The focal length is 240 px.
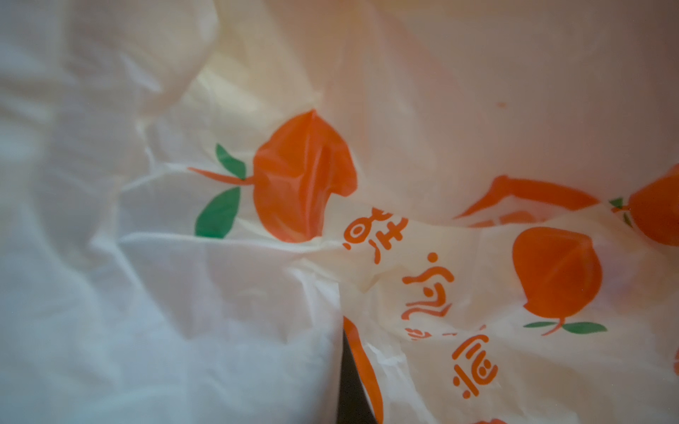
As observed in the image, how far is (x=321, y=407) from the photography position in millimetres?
60

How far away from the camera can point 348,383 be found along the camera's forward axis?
0.067 metres

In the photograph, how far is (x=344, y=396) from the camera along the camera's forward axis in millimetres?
63

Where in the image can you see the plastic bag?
(257, 312)

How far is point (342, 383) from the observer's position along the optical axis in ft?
0.220
